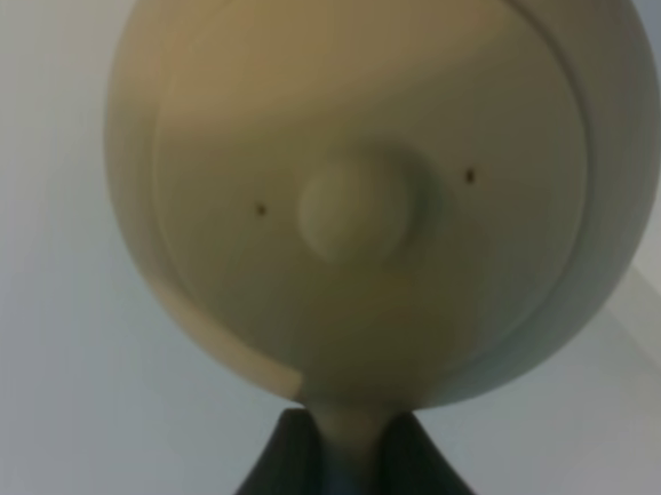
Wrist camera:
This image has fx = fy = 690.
Input: How far away from the viewer does the spot at pixel (15,120) sit? Roughly is fine.
Output: 245 mm.
Input: Please determine how far apart the spot at pixel (15,120) and the spot at pixel (607,448) are. Roughly is fine.
Output: 307 mm.
Input: depth of the spot at pixel (461,434)
Roughly is fine.
Output: 336 mm.
Input: Report the point-to-point distance between the spot at pixel (645,391) and the spot at pixel (461,434). Roughly is fine.
Output: 94 mm.
Input: Compute the depth difference, the spot at pixel (482,420) minus the spot at pixel (53,486). Roughly is fine.
Output: 55 mm.
